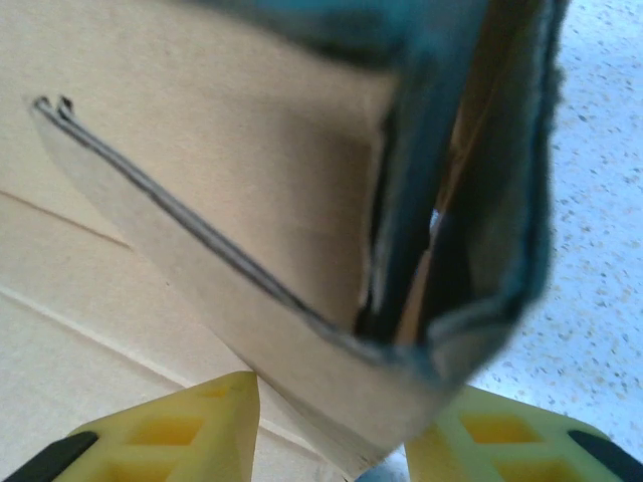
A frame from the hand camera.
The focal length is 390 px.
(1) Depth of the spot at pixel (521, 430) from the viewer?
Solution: roughly 6.6 centimeters
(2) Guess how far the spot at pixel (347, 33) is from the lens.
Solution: roughly 24.2 centimeters
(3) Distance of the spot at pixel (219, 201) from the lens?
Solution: roughly 20.0 centimeters
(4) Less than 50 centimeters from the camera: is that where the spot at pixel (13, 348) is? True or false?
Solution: true
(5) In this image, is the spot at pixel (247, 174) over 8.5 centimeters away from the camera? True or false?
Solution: true
